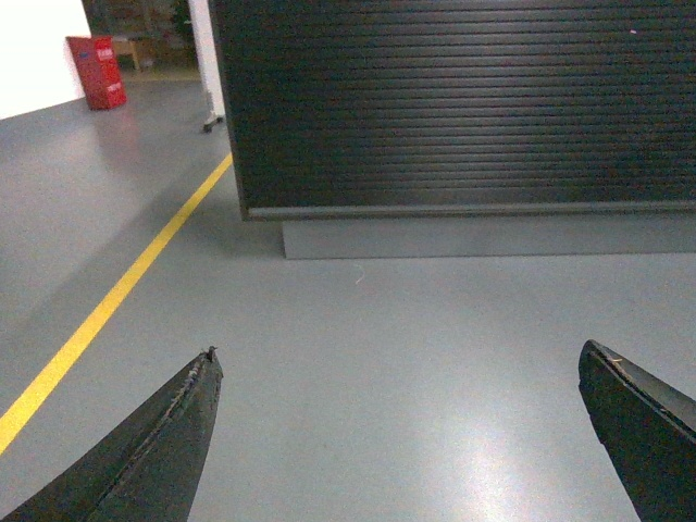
How far into the scene is the surface at (474, 161), counting from the camera, in millimeters?

1119 mm

Tell me the distance from the viewpoint to the surface at (655, 177). Answer in millimeters.

1147 mm

Depth of the surface at (46, 365) from the viewer, in millimeters?

957 mm

What depth does the camera see the surface at (628, 19) at, in millimeters?

958 mm

Could you tell me how far apart the surface at (46, 365) and the surface at (507, 69) really are, in millimeters?

1234 mm

What's the distance from my viewpoint to the surface at (511, 59), in millimeters?

996 mm

What depth would a depth sensor at the camera report for the surface at (507, 69), in millimeters?

1008 mm

